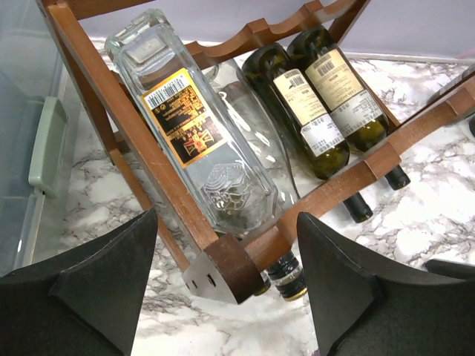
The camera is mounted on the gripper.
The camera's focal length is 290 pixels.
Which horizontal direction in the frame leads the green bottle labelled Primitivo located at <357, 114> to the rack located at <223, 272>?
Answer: left
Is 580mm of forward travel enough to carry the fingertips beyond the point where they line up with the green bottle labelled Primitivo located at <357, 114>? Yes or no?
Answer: yes
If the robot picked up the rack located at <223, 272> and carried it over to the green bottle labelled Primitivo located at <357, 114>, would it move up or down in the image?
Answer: up
